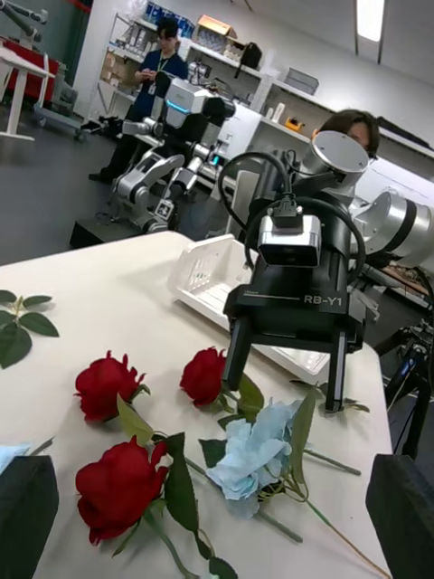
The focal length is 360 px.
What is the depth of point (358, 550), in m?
0.412
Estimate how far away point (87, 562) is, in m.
0.294
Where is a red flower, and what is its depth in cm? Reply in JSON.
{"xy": [112, 495], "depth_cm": 29.7}
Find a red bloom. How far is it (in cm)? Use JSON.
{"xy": [99, 389], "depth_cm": 38.7}
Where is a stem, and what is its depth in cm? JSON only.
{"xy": [316, 511], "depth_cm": 42.8}
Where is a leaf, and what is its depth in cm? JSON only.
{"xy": [33, 322], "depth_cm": 50.2}
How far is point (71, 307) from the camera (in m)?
0.581
